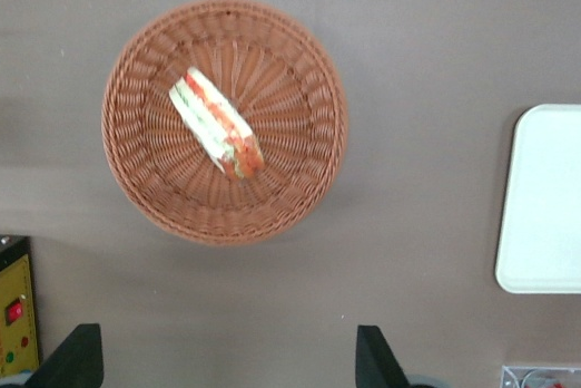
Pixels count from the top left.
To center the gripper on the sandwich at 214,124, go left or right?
Left.
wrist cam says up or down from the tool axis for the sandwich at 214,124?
Up.
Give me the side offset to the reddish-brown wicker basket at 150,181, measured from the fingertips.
Left 132 mm.
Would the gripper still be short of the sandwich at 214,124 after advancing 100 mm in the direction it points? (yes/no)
Yes.
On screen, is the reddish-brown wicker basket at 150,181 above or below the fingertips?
Above.
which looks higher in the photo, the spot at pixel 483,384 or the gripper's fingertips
The gripper's fingertips.
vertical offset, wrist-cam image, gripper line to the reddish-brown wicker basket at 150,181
Up 2 mm.
